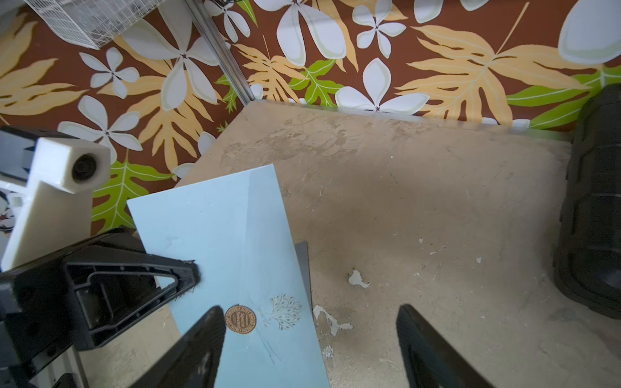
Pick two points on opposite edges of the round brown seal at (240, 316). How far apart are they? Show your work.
Actual size ≈ 2.3 cm
Edges: (235, 332), (245, 306)
Apparent size = √((245 − 235)² + (332 − 306)²) = 28 px
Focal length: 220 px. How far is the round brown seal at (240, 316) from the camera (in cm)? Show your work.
Depth = focal length × actual size ÷ apparent size = 220 × 2.3 ÷ 28 = 18.1 cm
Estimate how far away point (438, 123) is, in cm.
44.1
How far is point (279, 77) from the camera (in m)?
0.641
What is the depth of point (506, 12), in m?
0.300
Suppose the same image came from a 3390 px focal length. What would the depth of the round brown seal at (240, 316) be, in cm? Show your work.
Depth = focal length × actual size ÷ apparent size = 3390 × 2.3 ÷ 28 = 278.5 cm
